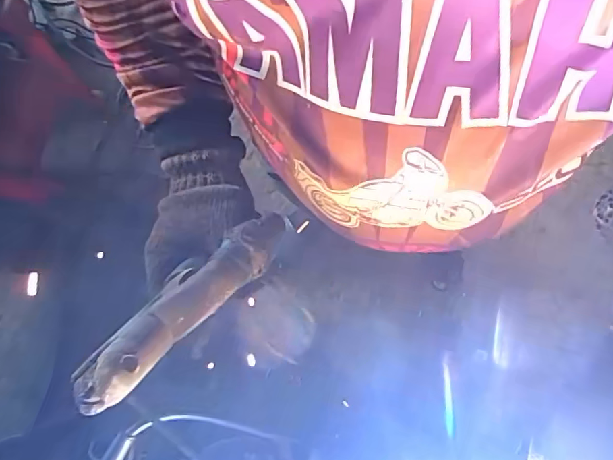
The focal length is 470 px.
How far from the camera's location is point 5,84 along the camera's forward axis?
1.17 m

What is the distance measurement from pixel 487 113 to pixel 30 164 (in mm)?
1235

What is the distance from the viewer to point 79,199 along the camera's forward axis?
126.2cm

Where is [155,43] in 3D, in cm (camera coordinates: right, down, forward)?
(-11.3, -14.0, 35.8)

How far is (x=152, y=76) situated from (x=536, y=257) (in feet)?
4.04

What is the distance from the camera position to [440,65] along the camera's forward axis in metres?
0.23

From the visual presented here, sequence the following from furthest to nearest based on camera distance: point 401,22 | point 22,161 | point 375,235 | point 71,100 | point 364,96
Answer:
1. point 71,100
2. point 22,161
3. point 375,235
4. point 364,96
5. point 401,22

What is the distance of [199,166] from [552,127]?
24.6 centimetres

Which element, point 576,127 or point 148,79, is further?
point 148,79

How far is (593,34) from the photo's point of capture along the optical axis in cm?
19.5

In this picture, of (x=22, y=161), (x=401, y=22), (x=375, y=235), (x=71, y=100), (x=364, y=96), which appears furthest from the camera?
(x=71, y=100)

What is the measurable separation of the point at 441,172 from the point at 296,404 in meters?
0.96

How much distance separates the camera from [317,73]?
0.26m

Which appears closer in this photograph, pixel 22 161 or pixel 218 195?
pixel 218 195

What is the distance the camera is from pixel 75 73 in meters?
1.36

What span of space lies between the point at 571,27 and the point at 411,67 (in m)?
0.07

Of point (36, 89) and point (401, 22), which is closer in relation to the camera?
point (401, 22)

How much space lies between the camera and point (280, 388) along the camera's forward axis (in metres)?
1.10

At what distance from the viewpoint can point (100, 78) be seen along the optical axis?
1402mm

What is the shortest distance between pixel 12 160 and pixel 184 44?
1.00 m

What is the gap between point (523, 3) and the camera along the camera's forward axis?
0.19m

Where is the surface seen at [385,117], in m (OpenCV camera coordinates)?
(0.042, -0.060, 0.251)

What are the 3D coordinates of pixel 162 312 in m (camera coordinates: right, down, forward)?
(-0.082, 0.047, 0.274)
